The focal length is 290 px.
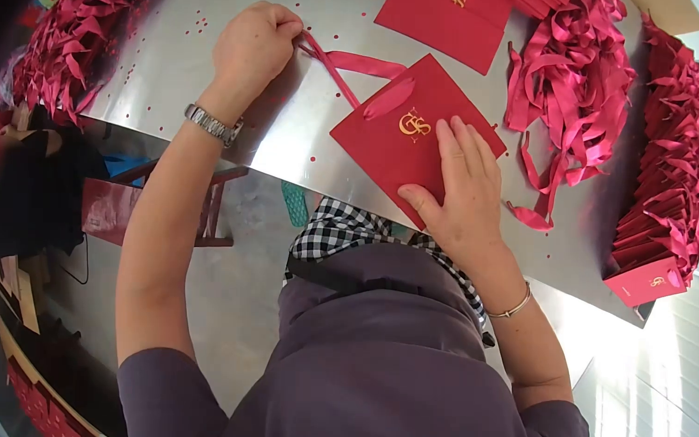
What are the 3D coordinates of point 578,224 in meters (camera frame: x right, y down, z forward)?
(0.323, -0.001, 0.310)

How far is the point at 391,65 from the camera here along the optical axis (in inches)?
10.34

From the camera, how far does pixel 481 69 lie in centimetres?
27.0

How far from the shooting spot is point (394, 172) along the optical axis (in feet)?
0.934

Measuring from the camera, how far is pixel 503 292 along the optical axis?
0.244 meters

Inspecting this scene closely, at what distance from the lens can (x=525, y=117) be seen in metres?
0.270

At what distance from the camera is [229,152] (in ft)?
0.974

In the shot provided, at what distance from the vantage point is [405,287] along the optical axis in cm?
34.4

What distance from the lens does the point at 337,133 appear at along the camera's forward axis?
0.901 ft

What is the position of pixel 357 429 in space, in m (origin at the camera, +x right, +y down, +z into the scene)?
(0.000, 0.148, 0.162)

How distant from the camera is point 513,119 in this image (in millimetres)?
273

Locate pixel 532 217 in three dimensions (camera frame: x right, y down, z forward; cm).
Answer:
(21.4, -0.5, 28.8)
